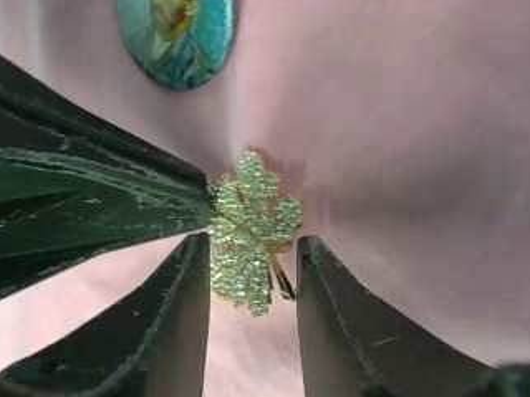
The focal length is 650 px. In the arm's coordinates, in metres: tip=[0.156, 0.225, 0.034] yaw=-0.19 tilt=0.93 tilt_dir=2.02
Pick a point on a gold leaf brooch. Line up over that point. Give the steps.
Gold leaf brooch: at (255, 222)
Going straight down, the gripper lands at: (270, 242)
Gap right in the picture ≈ -0.005 m
Gap up in the picture ≈ 0.004 m
Picture right, in the arm's axes = (cos(yaw), sin(yaw)) = (cos(-0.19), sin(-0.19)) = (0.982, -0.189)
Picture up, in the arm's axes = (-sin(yaw), cos(yaw)) = (0.189, 0.982)
Move = gap right * picture right + gap up * picture up = -0.005 * (0.982, -0.189) + 0.004 * (0.189, 0.982) = (-0.004, 0.005) m
Goal = tip + move = (0.156, 0.225) + (-0.004, 0.005) = (0.152, 0.230) m
Length of the move = sqrt((-0.004)^2 + 0.005^2) = 0.006 m
Lined up to begin with (within 0.02 m)? 0.006 < 0.02, so yes
